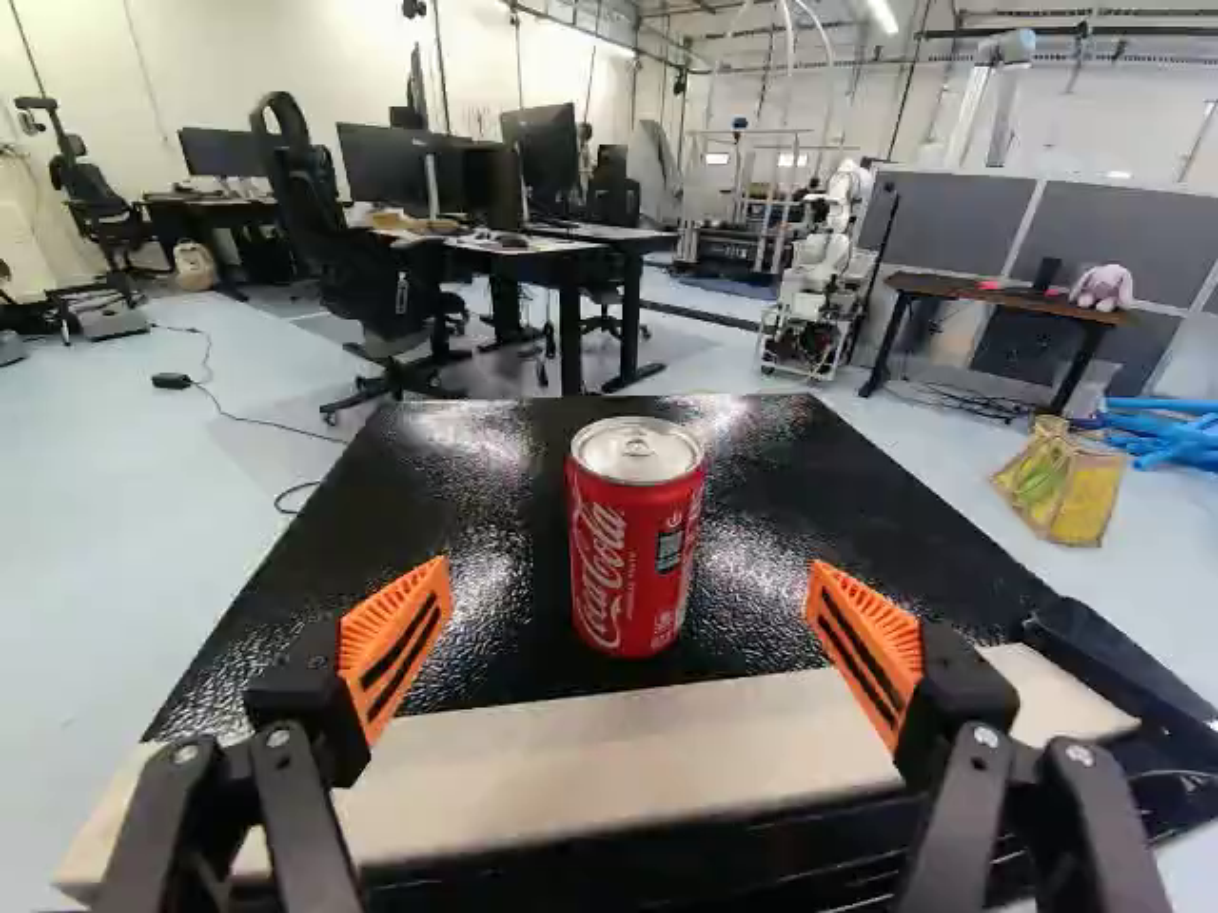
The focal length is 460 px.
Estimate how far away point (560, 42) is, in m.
5.76
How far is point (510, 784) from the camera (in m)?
0.18
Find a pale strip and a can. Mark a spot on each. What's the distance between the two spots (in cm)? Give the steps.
Pale strip: pixel (571, 771), depth: about 18.1 cm
Can: pixel (634, 552), depth: about 18.5 cm
Difference across the image: about 9.1 cm
Depth difference = 18.5 - 18.1 = 0.4 cm
Total distance = sqrt(difference across the image^2 + depth difference^2) = sqrt(9.1^2 + 0.4^2) = 9.1 cm
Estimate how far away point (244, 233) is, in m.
4.19
